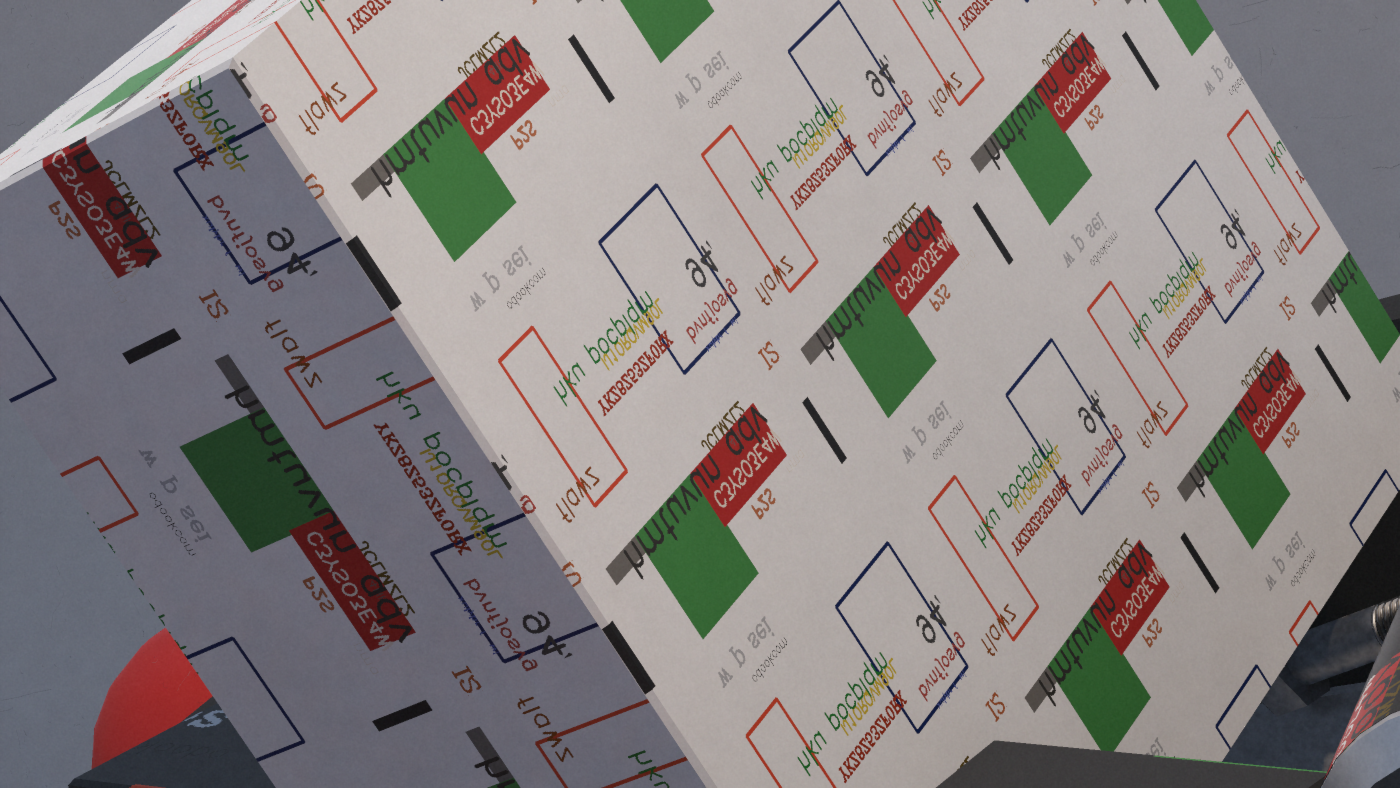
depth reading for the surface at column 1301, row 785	587 millimetres.
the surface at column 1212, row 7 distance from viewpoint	1061 millimetres.
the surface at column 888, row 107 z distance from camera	653 millimetres.
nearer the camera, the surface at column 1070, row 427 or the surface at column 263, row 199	The surface at column 263, row 199.
